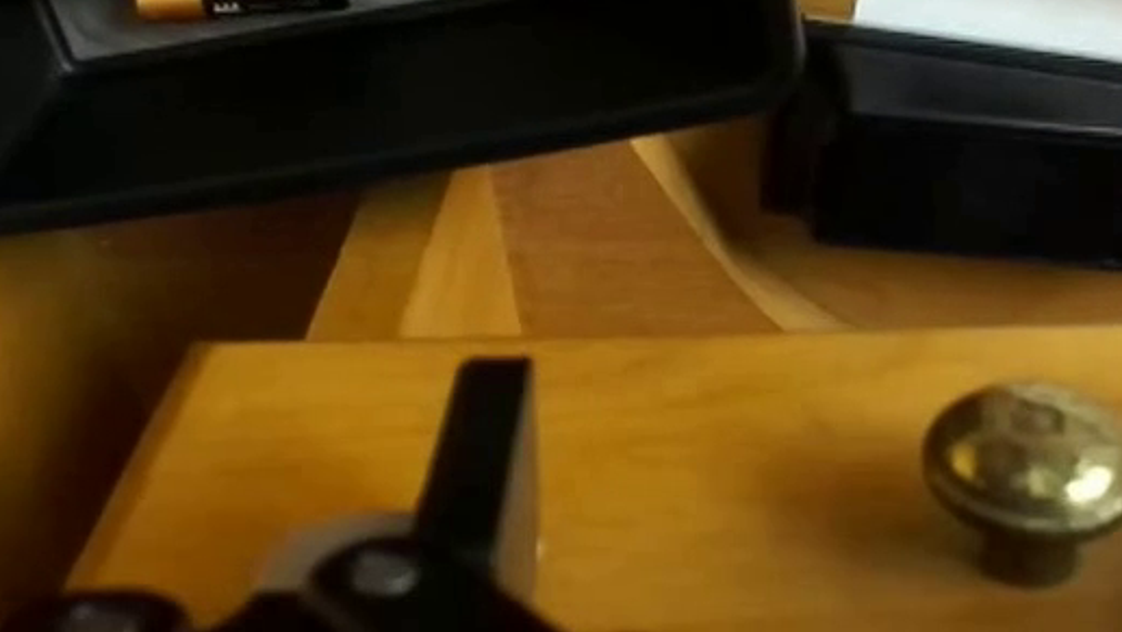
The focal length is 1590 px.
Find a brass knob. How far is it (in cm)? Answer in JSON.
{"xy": [1038, 463], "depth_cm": 15.3}
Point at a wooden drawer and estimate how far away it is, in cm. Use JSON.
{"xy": [793, 596], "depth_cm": 15.8}
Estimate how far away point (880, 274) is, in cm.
37.2
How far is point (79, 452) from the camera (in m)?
0.360
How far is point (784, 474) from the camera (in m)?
0.172
